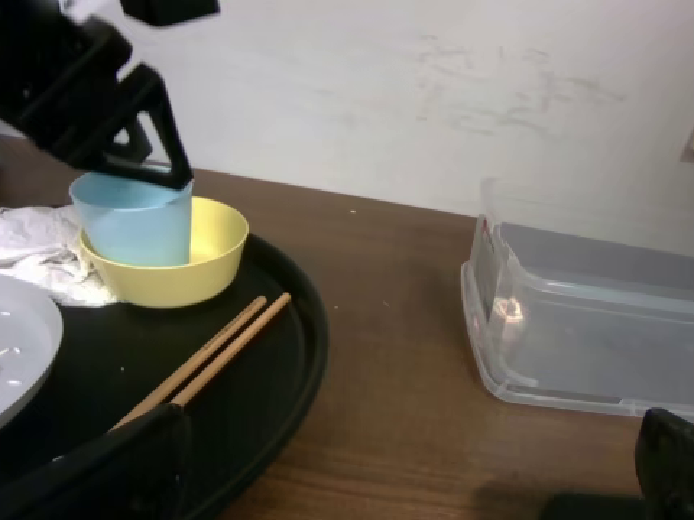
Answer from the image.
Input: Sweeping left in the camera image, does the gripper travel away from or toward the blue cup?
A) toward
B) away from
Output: A
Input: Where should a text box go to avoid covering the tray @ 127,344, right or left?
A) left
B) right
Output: B
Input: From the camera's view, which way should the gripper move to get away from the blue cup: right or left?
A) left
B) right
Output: B
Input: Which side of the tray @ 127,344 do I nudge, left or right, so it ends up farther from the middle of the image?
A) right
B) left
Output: A
